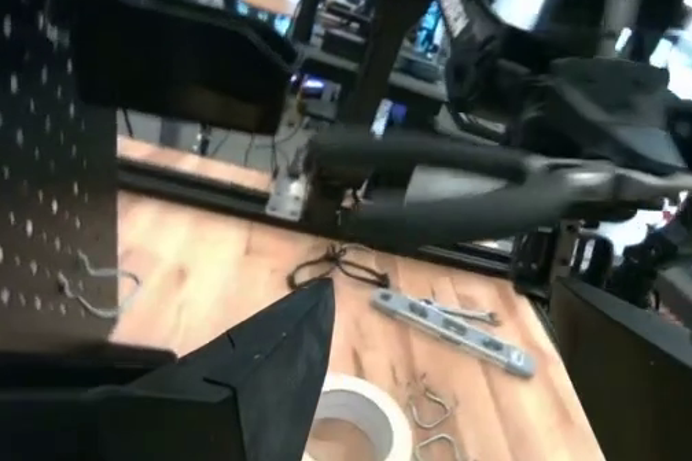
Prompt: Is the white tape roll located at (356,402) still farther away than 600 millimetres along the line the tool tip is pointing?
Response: nope

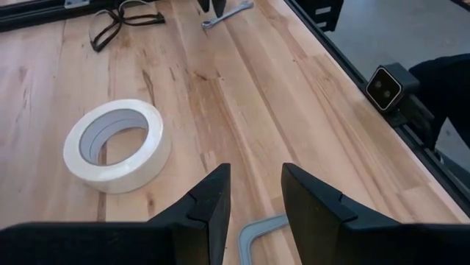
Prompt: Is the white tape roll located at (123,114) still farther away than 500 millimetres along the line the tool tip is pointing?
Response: nope

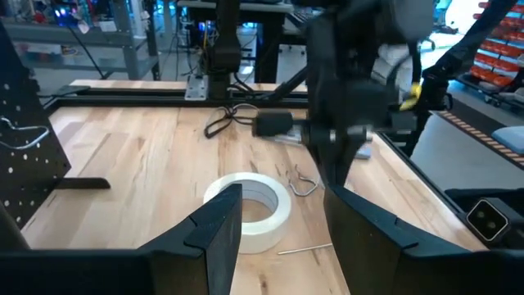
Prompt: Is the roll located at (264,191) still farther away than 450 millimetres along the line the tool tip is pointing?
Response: nope

